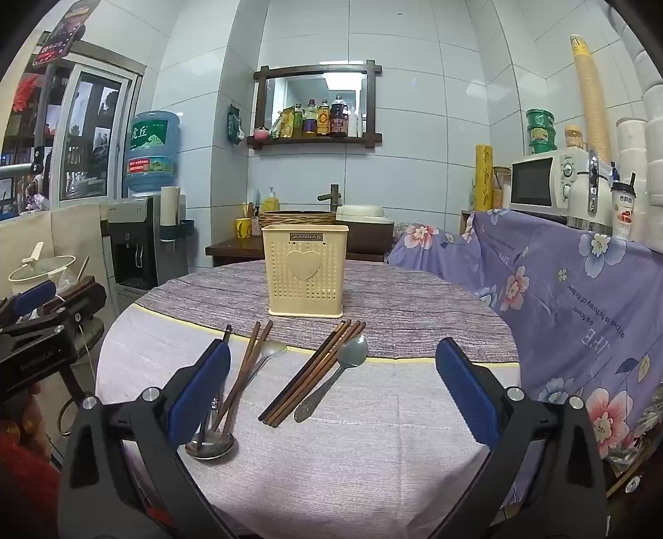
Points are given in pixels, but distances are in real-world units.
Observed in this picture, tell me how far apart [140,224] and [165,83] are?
2.901 feet

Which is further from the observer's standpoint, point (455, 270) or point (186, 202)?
point (186, 202)

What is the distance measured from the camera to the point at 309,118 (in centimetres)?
121.6

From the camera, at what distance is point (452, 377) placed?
0.09 meters

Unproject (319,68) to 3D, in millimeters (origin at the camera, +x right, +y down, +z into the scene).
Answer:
(-74, -1176, 1149)

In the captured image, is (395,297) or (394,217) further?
(394,217)

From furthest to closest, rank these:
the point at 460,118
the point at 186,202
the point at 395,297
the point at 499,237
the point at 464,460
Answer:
1. the point at 460,118
2. the point at 186,202
3. the point at 499,237
4. the point at 395,297
5. the point at 464,460

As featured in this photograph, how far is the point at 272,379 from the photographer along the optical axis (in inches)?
10.86

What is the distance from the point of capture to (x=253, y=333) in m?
0.37

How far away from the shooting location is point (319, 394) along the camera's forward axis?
253mm

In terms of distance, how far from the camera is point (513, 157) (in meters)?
0.96

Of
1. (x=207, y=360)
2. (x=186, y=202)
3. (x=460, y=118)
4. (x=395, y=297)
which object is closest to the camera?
(x=207, y=360)

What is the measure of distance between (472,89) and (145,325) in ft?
6.12

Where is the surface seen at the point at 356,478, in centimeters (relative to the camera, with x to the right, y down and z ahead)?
(1.9, 16.2, 14.8)

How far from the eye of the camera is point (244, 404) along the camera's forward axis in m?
0.23

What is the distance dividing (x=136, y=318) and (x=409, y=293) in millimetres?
582

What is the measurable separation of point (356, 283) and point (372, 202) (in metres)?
0.88

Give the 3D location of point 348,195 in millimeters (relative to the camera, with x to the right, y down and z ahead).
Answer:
(93, -416, 1388)

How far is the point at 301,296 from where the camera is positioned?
1.422 feet

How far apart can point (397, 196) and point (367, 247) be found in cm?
55.4

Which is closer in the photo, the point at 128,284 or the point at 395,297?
the point at 395,297

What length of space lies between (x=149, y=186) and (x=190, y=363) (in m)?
1.01

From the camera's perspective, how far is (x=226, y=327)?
38.1 centimetres
